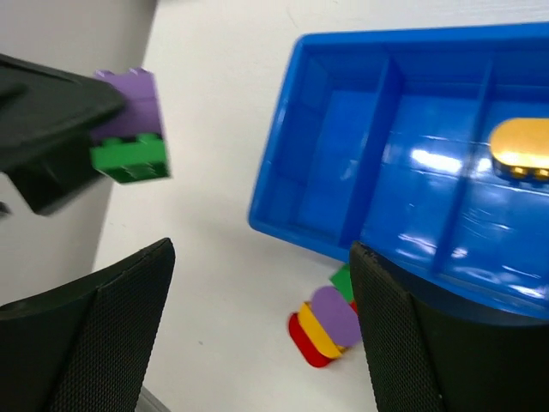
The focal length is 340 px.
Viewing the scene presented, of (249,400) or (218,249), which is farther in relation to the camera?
(218,249)

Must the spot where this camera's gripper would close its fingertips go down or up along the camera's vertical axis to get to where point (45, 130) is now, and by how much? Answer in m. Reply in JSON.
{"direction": "up", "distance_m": 0.049}

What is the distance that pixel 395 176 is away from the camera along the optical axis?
34.2 cm

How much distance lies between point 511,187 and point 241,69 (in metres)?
0.374

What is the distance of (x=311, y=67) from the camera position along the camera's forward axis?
350mm

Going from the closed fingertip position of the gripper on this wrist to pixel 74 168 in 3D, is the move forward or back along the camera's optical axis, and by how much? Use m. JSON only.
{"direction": "forward", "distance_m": 0.052}

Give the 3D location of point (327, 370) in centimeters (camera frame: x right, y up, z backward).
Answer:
(5.7, -17.4, -36.5)

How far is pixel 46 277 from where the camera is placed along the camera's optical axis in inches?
25.02

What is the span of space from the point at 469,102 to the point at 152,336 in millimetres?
329

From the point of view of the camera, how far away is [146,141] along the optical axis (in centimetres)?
15.5

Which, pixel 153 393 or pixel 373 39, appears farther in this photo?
pixel 153 393

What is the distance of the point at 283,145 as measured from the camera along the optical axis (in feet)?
1.133

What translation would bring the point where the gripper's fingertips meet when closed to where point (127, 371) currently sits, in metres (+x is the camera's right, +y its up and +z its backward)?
(-0.041, -0.034, 0.044)

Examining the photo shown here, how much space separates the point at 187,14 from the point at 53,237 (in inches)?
18.68

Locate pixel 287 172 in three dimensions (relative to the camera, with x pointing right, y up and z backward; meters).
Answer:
(0.014, 0.041, -0.363)

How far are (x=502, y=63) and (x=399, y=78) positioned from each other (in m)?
0.089

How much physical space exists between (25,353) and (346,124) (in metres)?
0.364

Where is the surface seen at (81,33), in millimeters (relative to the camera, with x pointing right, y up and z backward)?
(-336, 309, -579)

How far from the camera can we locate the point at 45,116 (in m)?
0.135

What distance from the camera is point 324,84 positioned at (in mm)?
377

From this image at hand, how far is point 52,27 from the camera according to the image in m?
0.544

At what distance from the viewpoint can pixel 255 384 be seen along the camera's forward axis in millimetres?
415

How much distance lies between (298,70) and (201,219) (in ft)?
0.857

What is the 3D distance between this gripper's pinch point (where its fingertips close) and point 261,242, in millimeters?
285

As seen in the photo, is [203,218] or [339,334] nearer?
[339,334]

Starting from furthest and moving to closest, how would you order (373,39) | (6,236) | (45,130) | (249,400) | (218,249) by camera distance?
(6,236)
(218,249)
(249,400)
(373,39)
(45,130)

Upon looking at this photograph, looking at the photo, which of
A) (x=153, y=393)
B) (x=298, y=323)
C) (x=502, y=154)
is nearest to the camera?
(x=502, y=154)
